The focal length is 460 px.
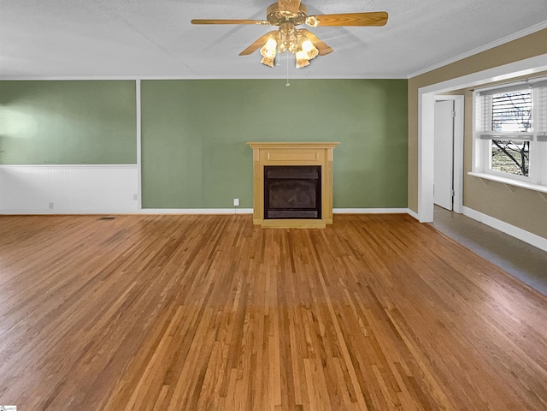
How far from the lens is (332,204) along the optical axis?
7.26 metres

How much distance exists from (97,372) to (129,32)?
302cm

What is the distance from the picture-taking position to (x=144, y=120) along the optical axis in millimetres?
7371

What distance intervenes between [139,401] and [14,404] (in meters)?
0.58

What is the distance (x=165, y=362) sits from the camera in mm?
2559

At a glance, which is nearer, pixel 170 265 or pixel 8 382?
pixel 8 382

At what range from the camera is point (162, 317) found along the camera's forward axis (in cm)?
323

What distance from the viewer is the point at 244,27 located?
406cm

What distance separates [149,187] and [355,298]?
482 cm

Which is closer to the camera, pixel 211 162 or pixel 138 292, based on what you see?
pixel 138 292

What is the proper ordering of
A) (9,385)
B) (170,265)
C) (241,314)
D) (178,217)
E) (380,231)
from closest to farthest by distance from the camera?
(9,385), (241,314), (170,265), (380,231), (178,217)

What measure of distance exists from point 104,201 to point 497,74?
5943mm

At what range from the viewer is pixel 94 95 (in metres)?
7.32

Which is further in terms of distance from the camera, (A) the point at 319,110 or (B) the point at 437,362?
(A) the point at 319,110

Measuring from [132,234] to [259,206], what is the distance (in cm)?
178

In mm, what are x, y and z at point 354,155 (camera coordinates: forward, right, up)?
(7414, 1305, 808)

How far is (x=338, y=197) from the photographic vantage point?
7496mm

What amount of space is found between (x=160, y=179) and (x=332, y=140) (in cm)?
285

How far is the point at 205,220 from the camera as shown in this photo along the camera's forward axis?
702 centimetres

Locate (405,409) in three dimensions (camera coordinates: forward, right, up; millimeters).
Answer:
(2092, 602, -929)

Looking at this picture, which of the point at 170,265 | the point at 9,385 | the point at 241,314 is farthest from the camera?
the point at 170,265

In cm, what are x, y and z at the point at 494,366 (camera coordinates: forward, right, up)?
(249, 120, -87)

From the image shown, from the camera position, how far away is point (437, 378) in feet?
7.77
